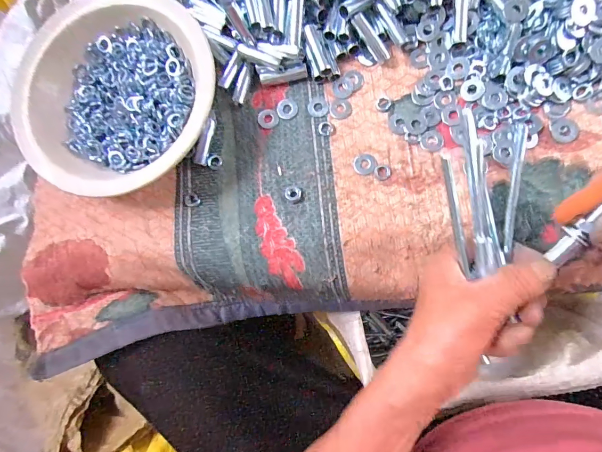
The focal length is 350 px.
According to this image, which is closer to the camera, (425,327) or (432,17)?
(425,327)

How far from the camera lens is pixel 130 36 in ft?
1.04

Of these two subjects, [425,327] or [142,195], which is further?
[142,195]

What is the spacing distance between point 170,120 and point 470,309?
0.26 meters

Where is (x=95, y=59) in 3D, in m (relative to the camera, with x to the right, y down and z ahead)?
(-0.177, -0.143, 0.325)

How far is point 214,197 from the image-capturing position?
0.31 metres

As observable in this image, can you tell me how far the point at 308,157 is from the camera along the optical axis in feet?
1.00

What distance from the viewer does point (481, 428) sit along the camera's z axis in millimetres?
275

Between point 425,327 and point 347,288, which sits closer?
point 425,327

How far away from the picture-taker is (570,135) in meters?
0.26

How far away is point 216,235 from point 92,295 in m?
0.13

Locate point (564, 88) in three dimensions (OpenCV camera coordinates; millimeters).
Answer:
(209, -108, 266)

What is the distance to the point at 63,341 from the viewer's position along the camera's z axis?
0.31 m

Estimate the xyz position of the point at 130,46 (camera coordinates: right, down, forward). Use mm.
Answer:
(-143, -151, 317)

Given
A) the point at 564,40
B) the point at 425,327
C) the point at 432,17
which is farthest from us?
the point at 432,17

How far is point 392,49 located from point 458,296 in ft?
0.73

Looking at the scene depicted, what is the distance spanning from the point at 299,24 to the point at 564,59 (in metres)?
0.21

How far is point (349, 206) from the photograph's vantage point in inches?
11.32

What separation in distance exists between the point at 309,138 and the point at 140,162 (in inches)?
5.57

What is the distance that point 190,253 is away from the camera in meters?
0.29

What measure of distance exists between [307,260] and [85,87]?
0.25 meters

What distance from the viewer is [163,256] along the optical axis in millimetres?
301

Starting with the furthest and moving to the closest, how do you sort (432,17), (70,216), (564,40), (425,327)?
(70,216) → (432,17) → (564,40) → (425,327)
